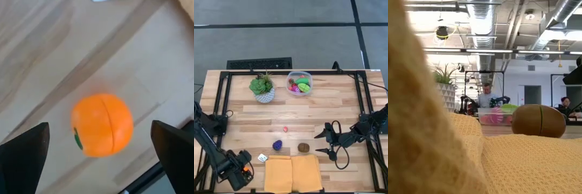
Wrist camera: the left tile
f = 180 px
A gripper closing on the orange seen at (x=102, y=132) needs an opening of about 5 centimeters.
